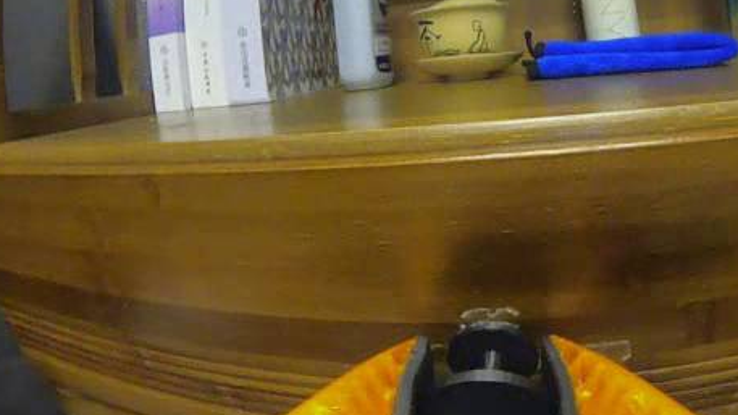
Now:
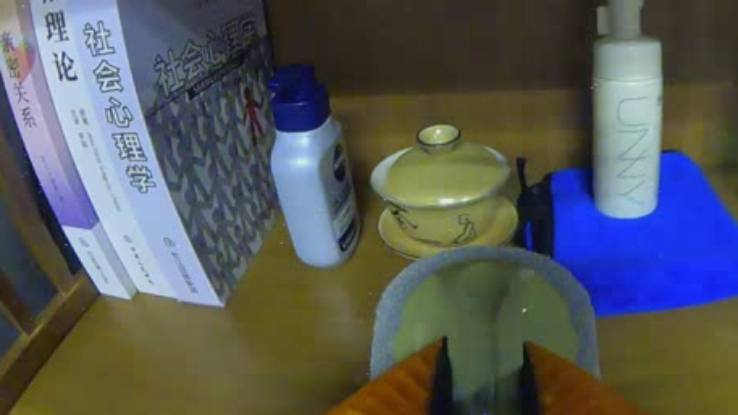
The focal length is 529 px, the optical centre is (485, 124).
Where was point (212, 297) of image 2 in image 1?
[262, 92]
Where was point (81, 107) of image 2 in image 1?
out of view
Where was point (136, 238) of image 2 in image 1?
[212, 40]
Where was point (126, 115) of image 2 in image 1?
out of view
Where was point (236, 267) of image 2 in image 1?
[286, 85]
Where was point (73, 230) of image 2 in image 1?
[160, 38]
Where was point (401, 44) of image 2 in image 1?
out of view
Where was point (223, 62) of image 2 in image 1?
out of view
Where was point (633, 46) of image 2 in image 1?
out of view
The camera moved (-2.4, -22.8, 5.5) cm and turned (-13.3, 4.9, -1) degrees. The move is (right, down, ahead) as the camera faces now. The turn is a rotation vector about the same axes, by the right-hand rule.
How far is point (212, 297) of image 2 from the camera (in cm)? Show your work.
Same point in image 1: (262, 92)
Lens distortion: too large to triangulate
Depth ≈ 27.1 cm
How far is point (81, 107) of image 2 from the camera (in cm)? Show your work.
Same point in image 1: out of view, so can't triangulate
Depth ≈ 21.2 cm
